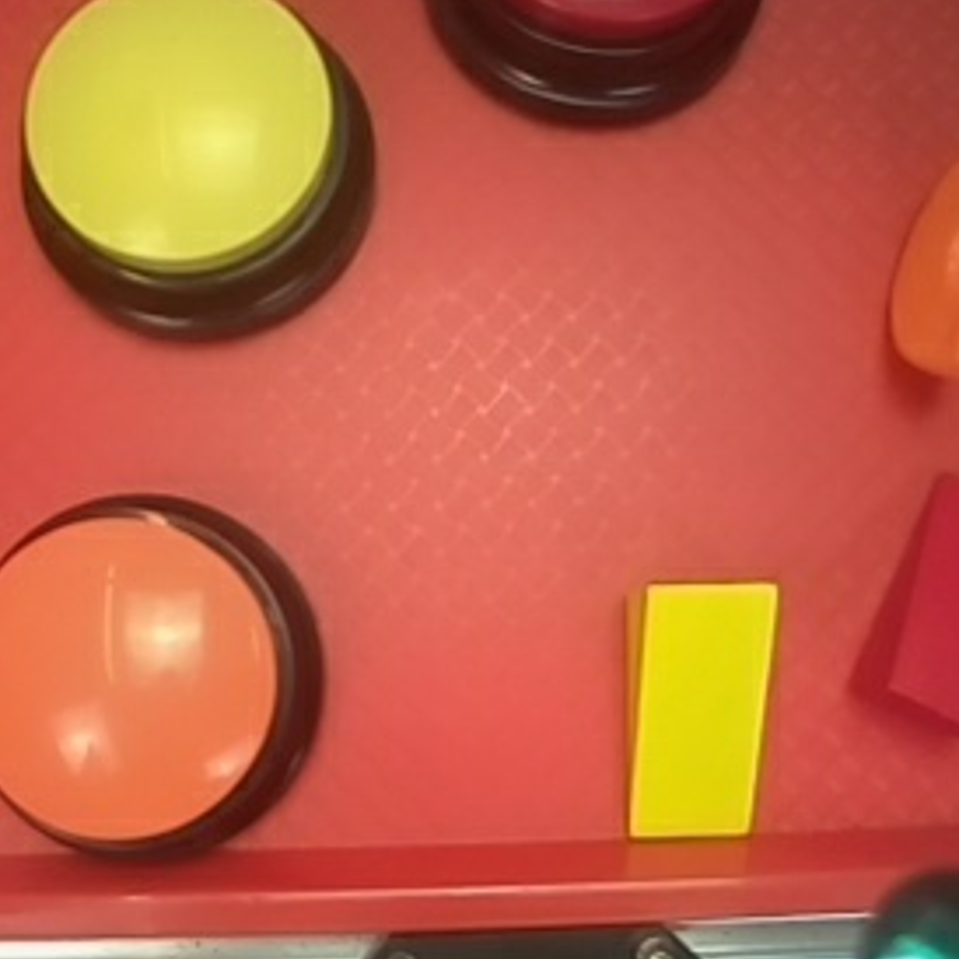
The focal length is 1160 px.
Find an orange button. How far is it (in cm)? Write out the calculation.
Pixel: (113, 663)
Edges: (9, 799), (223, 559)
Size in pixels = √((223 - 9)² + (799 - 559)²) = 322 px
Physical size ≈ 6.8 cm
Distance from the camera = focal length × physical size / size in pixels = 1160 × 6.8 / 322 = 24.5 cm
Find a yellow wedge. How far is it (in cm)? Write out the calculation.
Pixel: (701, 708)
Edges: (700, 839), (705, 587)
Size in pixels = √((705 - 700)² + (839 - 587)²) = 252 px
Physical size ≈ 6.2 cm
Distance from the camera = focal length × physical size / size in pixels = 1160 × 6.2 / 252 = 28.5 cm
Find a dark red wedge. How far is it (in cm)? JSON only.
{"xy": [953, 603], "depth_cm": 28.4}
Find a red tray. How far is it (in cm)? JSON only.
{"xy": [467, 414], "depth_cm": 29.4}
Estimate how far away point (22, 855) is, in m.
0.284
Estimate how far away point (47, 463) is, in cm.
29.1
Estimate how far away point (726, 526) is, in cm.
29.4
